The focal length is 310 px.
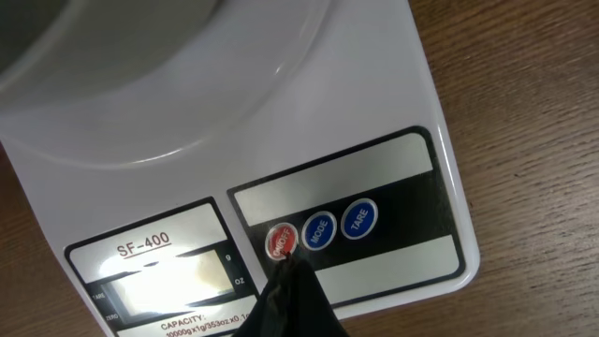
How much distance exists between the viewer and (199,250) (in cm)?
11.2

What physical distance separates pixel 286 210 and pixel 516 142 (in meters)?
0.086

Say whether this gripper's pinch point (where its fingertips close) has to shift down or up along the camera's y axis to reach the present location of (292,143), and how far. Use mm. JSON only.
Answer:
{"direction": "up", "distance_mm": 42}

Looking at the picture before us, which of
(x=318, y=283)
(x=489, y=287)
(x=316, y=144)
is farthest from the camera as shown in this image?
(x=489, y=287)

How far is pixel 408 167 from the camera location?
0.315ft

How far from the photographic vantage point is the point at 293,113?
0.316ft

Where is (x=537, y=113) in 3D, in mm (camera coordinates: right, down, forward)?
(84, -20, 107)

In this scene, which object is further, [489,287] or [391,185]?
[489,287]

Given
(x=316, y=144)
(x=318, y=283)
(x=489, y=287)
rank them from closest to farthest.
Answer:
(x=318, y=283) < (x=316, y=144) < (x=489, y=287)

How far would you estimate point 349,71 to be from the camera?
9.2cm

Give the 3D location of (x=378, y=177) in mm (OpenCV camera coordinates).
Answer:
(25, 3, 98)

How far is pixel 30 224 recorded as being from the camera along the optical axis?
14.5cm

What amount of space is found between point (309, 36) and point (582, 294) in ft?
0.451

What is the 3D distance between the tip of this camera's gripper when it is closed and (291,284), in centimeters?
2.0

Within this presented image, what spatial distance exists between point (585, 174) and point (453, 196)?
5.4 cm

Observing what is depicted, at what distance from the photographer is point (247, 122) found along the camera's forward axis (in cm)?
9.8

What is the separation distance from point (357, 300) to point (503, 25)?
11.0 cm

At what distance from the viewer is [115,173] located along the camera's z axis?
0.354ft

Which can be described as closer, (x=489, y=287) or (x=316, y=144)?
(x=316, y=144)

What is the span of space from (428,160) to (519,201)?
1.87 inches

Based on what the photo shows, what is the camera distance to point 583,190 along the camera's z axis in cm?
10.8

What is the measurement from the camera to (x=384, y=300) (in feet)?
0.360

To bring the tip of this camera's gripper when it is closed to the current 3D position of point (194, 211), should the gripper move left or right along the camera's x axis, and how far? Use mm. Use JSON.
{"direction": "left", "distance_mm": 37}

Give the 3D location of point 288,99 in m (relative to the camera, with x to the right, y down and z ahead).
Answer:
(-0.004, -0.022, 0.095)

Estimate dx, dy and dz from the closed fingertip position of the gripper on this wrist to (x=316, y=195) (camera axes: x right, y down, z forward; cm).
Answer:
(0.6, -2.5, 0.6)

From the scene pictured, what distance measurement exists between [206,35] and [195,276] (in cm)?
8.6
